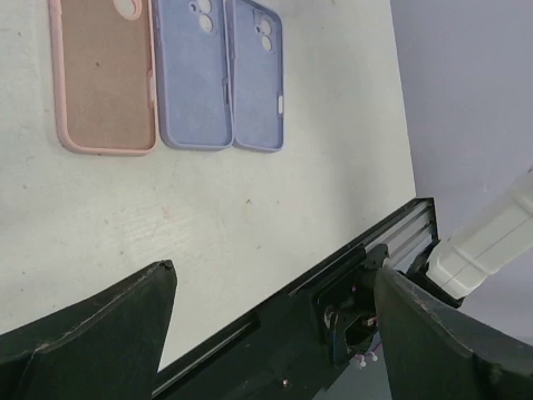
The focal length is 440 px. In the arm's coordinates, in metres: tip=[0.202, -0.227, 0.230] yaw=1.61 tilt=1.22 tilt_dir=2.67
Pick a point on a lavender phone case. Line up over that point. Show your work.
Lavender phone case: at (253, 25)
Spot straight below the gripper: (18, 263)
Gap right in the image ≈ 0.204 m
Gap up in the image ≈ 0.242 m
Image right, in the arm's axes = (cos(yaw), sin(yaw)) = (cos(1.61), sin(1.61)) = (-0.039, 0.999)
Image up, in the arm's axes = (-sin(yaw), cos(yaw)) = (-0.999, -0.039)
Move = gap right × image right + gap up × image up = 0.204 × (-0.039, 0.999) + 0.242 × (-0.999, -0.039) = (-0.250, 0.194) m
Goal = tip + move = (0.202, -0.227) + (-0.250, 0.194) = (-0.048, -0.033) m
Distance to move = √((-0.250)² + 0.194²) = 0.316 m
Lined up before the move (within 0.02 m)? 0.316 ≥ 0.02, so no
